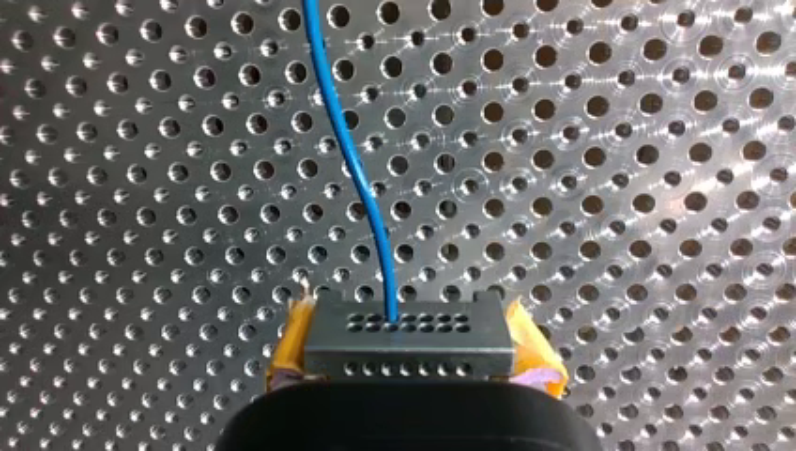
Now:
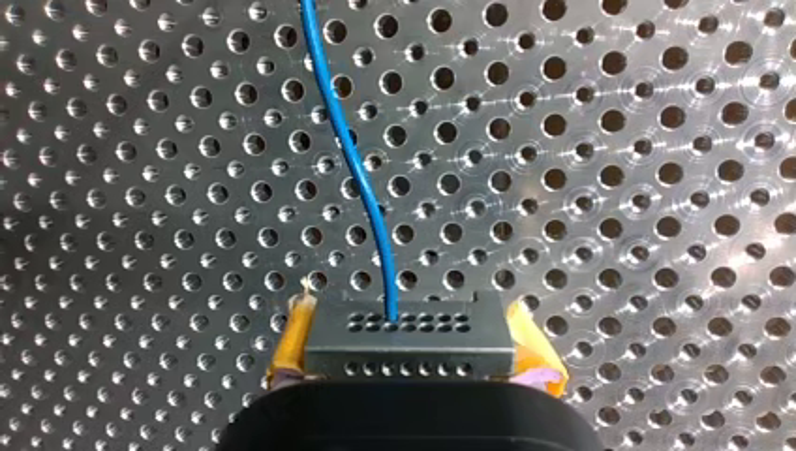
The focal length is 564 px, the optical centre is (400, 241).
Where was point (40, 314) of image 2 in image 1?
[38, 289]
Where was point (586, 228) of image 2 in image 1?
[569, 203]
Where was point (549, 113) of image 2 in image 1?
[539, 98]
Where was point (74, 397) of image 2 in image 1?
[73, 369]
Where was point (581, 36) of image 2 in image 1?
[570, 27]
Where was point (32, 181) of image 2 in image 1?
[30, 158]
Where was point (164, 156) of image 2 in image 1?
[166, 135]
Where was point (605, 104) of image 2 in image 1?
[591, 90]
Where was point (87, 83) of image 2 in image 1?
[87, 61]
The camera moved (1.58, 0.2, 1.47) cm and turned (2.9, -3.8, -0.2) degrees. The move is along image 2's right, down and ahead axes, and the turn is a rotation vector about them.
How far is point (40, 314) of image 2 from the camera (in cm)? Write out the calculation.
Same point in image 1: (38, 289)
Lens distortion: small
Corrected for the turn = (38, 289) rotated by (-2.9, 3.8, 0.2) degrees = (87, 314)
Shift in x = 87 − 40 = 47 px
Pixels from centre = 87 − 400 = -313 px
Depth = (focal length × move right − pixels from centre × move ahead) / shift = (564 × 1.58 − (-313) × 1.47) / 47 = (891.12 − (-460.11)) / 47 = 1351.23 / 47 = 28.7 cm
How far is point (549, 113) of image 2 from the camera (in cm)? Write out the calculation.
Same point in image 1: (539, 98)
Lens distortion: small
Corrected for the turn = (539, 98) rotated by (-2.9, 3.8, 0.2) degrees = (578, 126)
Shift in x = 578 − 549 = 29 px
Pixels from centre = 578 − 400 = 178 px
Depth = (focal length × move right − pixels from centre × move ahead) / shift = (564 × 1.58 − 178 × 1.47) / 29 = (891.12 − 261.66) / 29 = 629.46 / 29 = 21.7 cm
